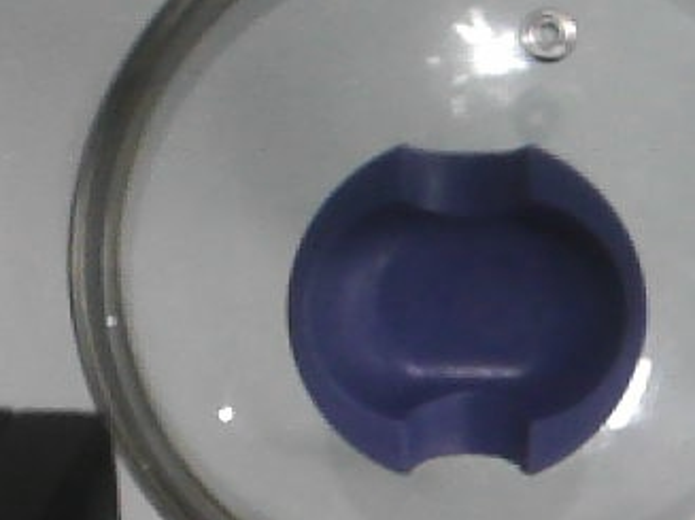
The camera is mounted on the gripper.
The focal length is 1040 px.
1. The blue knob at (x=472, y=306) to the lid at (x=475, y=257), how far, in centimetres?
About 0.9 cm
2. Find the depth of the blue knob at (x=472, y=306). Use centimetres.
About 18.6 cm
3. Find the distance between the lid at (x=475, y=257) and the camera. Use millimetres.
About 186 mm
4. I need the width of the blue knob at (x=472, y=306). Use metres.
About 0.061 m
